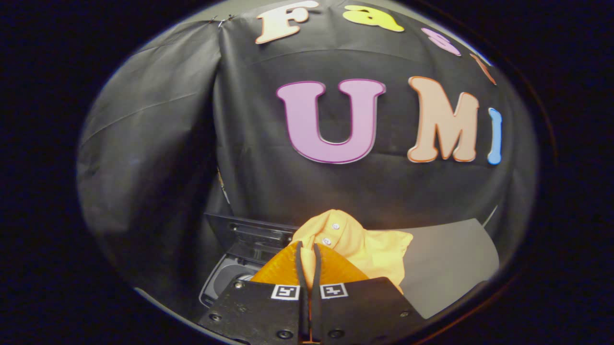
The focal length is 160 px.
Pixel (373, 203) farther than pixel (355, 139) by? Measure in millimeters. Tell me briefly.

About 80 millimetres further away.

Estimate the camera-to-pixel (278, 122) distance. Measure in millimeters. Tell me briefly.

Maybe 446 millimetres.

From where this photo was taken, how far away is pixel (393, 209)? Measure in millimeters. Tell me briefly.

About 492 millimetres from the camera.

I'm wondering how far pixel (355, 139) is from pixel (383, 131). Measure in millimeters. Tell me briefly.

87 millimetres or so.

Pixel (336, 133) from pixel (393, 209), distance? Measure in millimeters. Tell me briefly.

Close to 353 millimetres.

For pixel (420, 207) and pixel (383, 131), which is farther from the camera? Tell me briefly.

Looks like pixel (420, 207).

